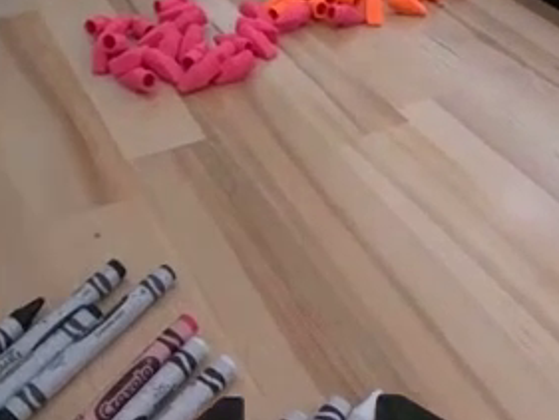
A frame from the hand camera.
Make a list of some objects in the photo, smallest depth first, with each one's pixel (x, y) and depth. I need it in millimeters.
pink crayon: [140, 80]; 334 mm
pink crayon: [235, 68]; 342 mm
pink crayon: [162, 64]; 342 mm
pink crayon: [132, 58]; 346 mm
pink crayon: [297, 14]; 380 mm
pink crayon: [341, 14]; 380 mm

